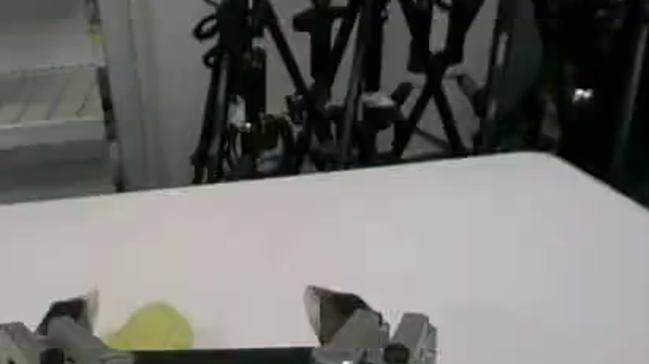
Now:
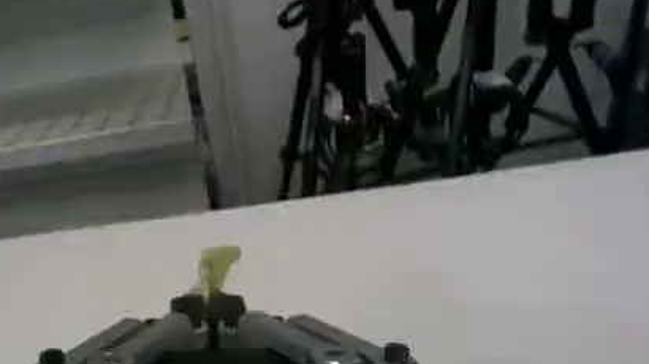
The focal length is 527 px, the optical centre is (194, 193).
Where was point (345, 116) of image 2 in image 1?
[247, 124]
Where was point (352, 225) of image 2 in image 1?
[225, 209]
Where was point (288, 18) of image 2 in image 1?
[202, 30]
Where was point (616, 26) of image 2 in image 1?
[480, 62]
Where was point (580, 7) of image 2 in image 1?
[452, 44]
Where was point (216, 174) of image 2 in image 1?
[125, 175]
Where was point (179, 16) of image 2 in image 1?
[94, 21]
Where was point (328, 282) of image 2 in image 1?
[197, 253]
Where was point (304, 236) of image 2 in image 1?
[183, 217]
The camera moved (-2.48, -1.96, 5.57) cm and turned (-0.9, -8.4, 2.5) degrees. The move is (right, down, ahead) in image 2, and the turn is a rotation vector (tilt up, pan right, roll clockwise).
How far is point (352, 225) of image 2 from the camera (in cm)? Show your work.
Same point in image 1: (225, 209)
Lens distortion: small
Without the rotation = (225, 209) rotated by (0.9, 8.4, -2.5) degrees = (304, 198)
Disparity in x = 304 - 352 = -48 px
Pixels from centre = 304 - 194 = 110 px
Depth = (focal length · move right - pixels from centre · move ahead) / disparity = (527 · (-2.48) - 110 · 5.57) / (-48) = (-1306.96 - 612.7) / (-48) = -1919.66 / (-48) = 40.0 cm
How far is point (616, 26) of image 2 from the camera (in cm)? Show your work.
Same point in image 1: (480, 62)
Lens distortion: small
Without the rotation = (480, 62) rotated by (0.9, 8.4, -2.5) degrees = (584, 24)
Disparity in x = 584 - 616 = -32 px
Pixels from centre = 584 - 194 = 390 px
Depth = (focal length · move right - pixels from centre · move ahead) / disparity = (527 · (-2.48) - 390 · 5.57) / (-32) = (-1306.96 - 2172.3) / (-32) = -3479.26 / (-32) = 108.7 cm
